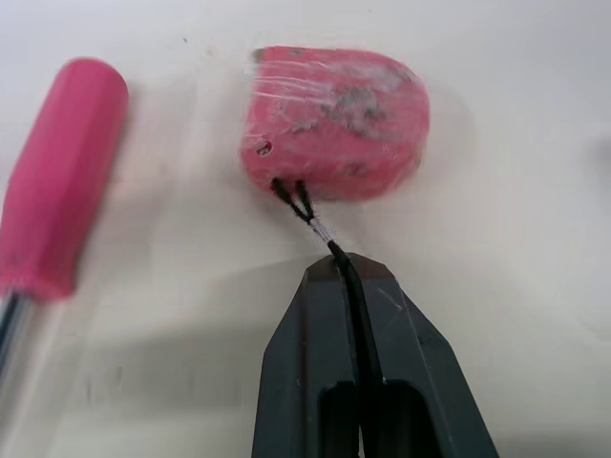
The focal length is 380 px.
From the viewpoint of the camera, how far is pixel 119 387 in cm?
9.0

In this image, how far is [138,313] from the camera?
0.100 m

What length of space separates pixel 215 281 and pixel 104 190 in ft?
0.175

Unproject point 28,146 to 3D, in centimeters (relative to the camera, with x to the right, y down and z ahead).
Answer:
(-8.4, -2.6, 11.0)

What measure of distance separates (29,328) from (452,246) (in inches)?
4.59

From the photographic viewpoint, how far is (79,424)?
3.39 inches

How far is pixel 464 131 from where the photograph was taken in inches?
5.04

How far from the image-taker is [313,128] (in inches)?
3.92

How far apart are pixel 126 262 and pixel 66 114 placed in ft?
0.175

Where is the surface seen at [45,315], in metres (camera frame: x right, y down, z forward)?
(-0.071, 0.022, 0.100)

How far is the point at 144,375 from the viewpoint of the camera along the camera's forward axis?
0.091 metres

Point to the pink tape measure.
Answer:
(334, 123)

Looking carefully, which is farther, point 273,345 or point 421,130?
point 421,130

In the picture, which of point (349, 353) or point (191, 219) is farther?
point (191, 219)

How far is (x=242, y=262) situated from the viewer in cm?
10.5

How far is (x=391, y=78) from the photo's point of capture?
0.112 metres

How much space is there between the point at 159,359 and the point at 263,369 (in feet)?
0.142
